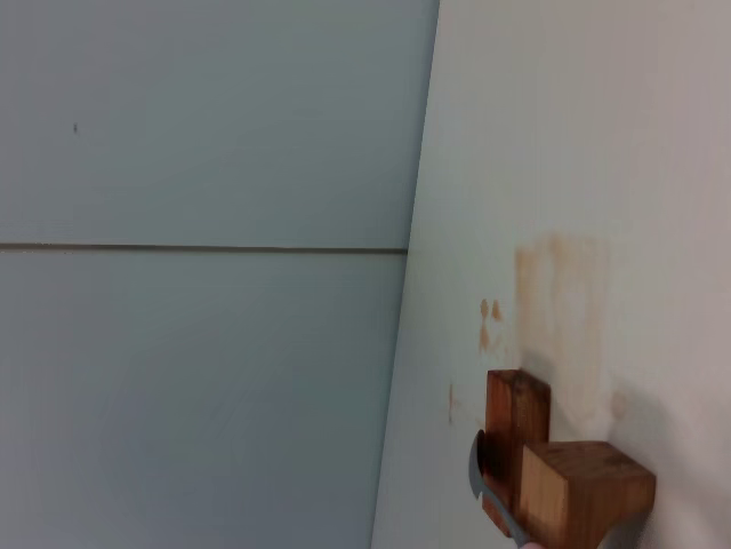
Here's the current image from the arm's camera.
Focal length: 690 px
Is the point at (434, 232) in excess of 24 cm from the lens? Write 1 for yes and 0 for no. 1
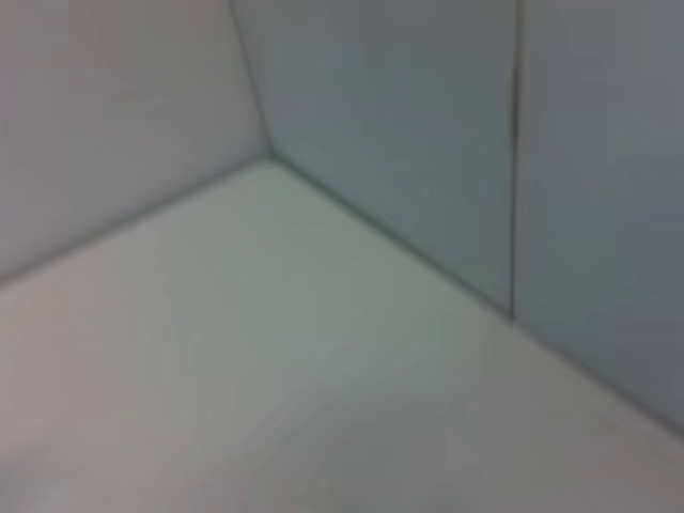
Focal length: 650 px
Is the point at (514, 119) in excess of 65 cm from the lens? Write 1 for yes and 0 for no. 0
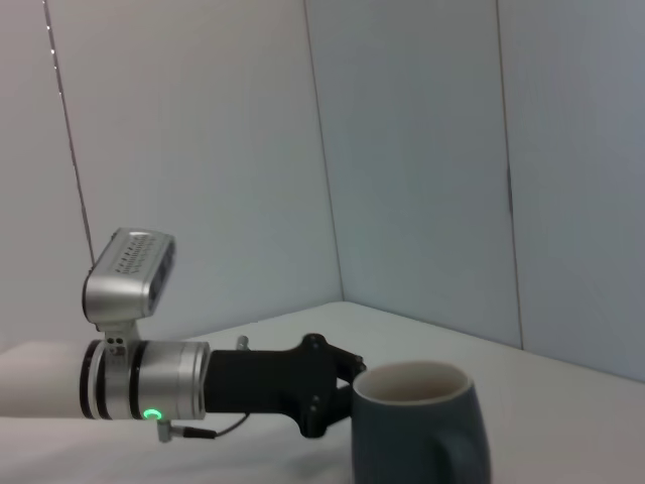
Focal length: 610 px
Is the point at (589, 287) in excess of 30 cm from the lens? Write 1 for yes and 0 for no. 1
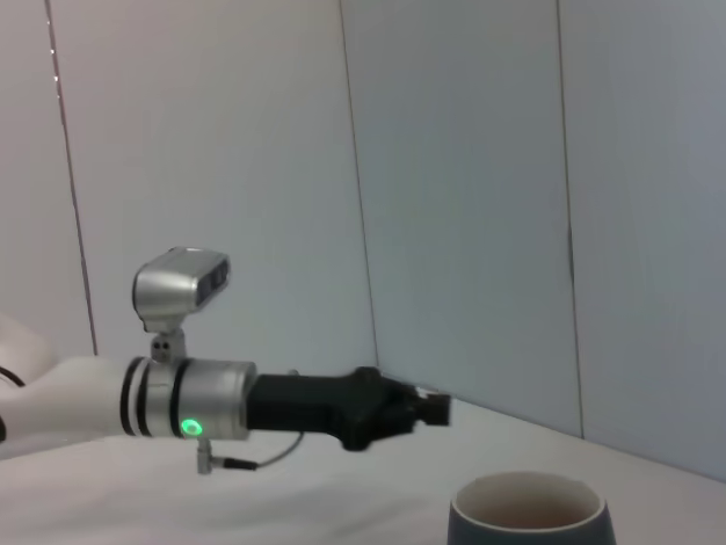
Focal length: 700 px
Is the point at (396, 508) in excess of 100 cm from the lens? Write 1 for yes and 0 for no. 0
